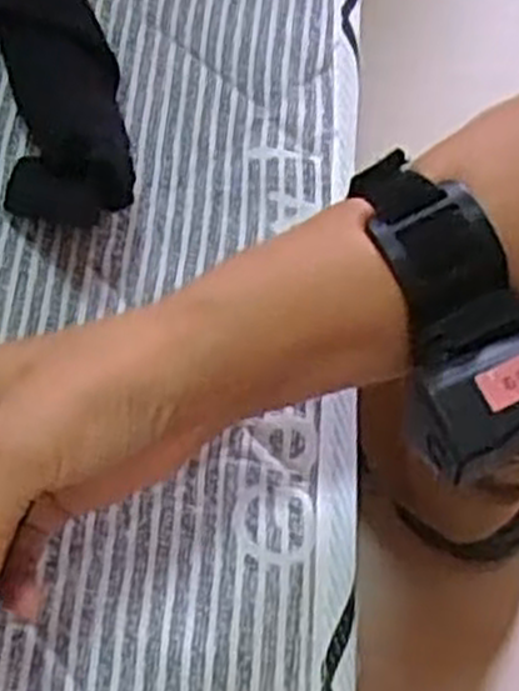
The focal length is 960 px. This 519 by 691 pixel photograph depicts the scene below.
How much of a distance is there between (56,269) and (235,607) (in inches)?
6.31

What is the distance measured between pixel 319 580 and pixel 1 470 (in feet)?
0.480

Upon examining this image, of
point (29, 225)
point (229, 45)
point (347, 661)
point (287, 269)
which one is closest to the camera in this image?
point (287, 269)

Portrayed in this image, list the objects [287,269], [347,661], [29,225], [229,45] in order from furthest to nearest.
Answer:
1. [229,45]
2. [29,225]
3. [347,661]
4. [287,269]

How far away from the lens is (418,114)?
1.489 m

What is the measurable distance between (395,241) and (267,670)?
15.9 centimetres

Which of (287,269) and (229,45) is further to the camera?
(229,45)

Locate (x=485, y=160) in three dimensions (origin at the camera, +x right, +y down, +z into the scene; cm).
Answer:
(7.4, -6.1, 31.8)

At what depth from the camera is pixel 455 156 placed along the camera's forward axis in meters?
0.322

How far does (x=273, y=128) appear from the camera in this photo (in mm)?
446

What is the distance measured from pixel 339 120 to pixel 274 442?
160mm

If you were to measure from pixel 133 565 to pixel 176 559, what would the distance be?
1.6cm

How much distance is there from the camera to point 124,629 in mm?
359

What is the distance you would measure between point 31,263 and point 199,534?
0.140 m

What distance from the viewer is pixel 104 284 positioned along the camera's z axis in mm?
416

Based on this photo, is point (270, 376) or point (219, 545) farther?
point (219, 545)

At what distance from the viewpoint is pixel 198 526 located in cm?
37.3

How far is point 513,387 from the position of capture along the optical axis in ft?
1.001

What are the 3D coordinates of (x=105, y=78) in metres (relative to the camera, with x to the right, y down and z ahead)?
(-0.074, -0.129, 0.451)

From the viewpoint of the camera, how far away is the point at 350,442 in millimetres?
384

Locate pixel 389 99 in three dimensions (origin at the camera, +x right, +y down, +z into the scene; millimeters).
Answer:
(198, -376, 1456)

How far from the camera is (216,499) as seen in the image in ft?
1.238

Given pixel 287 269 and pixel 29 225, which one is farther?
pixel 29 225
